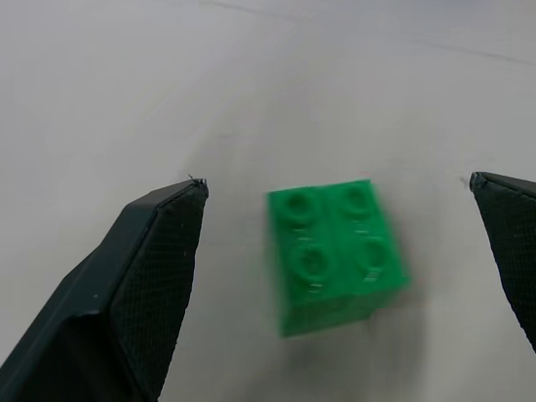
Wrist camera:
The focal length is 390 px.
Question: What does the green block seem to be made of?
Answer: Shiny plastic

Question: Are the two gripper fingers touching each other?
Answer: No, there is a wide gap between them.

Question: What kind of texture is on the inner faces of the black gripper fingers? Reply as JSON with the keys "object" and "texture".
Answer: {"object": "black gripper fingers", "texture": "fine ridged grid"}

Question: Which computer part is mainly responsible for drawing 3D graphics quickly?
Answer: The graphics card (GPU)

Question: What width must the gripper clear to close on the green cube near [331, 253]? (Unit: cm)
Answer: 3.4

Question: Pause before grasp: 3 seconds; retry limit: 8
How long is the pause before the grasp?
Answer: 3 seconds

